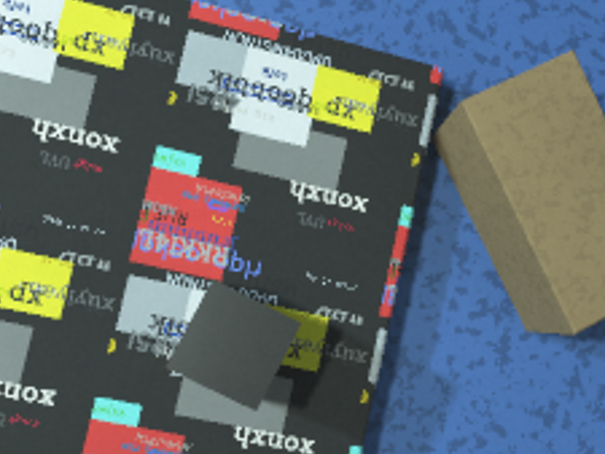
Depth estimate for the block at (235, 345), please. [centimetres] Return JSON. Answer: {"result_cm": 22.2}
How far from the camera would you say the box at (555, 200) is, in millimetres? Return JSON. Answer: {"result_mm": 226}
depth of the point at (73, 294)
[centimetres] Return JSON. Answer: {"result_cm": 25.4}
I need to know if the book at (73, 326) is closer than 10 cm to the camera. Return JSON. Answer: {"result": false}
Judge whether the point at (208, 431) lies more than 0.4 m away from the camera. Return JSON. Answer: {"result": false}
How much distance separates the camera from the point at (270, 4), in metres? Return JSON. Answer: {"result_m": 0.285}
